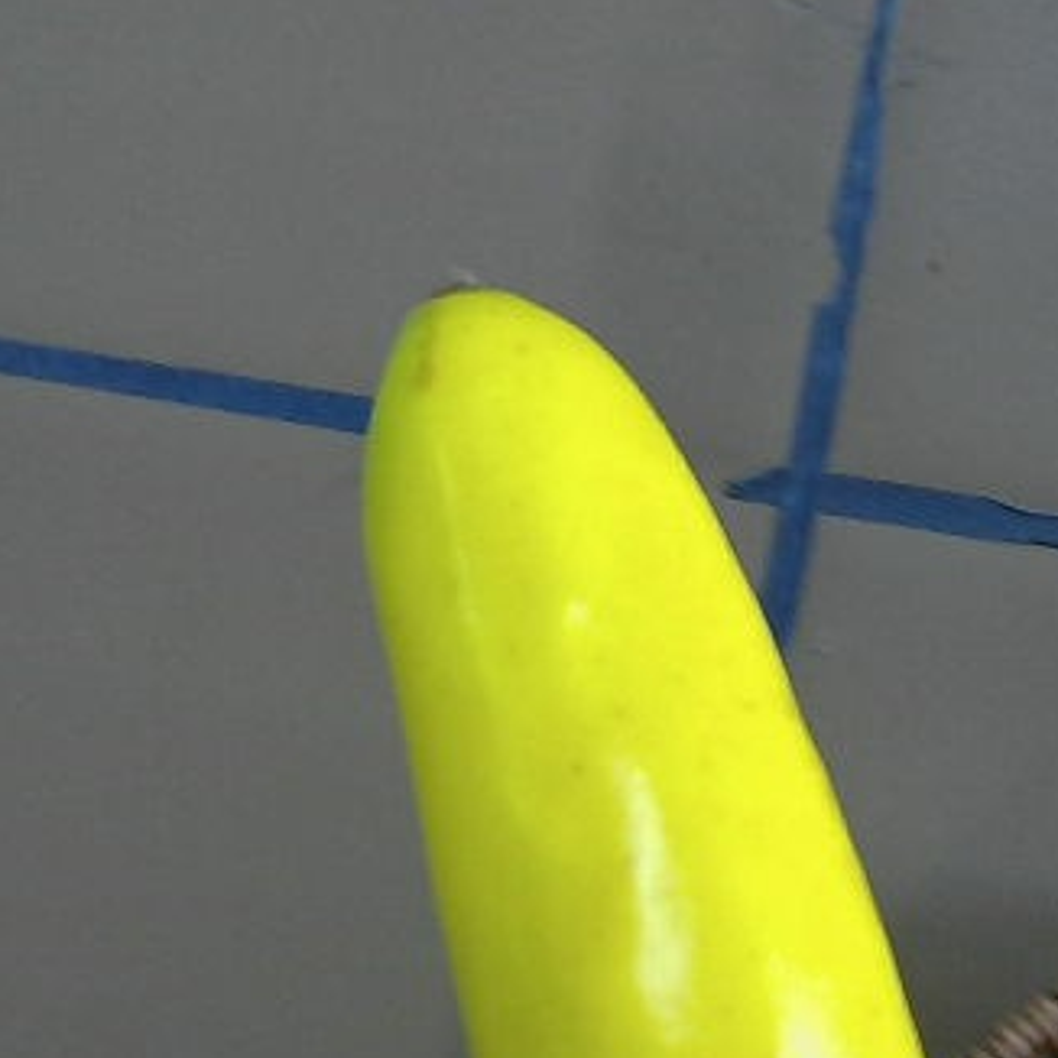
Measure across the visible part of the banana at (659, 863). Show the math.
Actual size: about 4.0 cm
Edges: (438, 907), (843, 828)
Size in pixels = sqrt((843 - 438)^2 + (907 - 828)^2) = 413 px
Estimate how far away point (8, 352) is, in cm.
42.0
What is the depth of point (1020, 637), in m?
0.346
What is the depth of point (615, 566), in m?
0.150
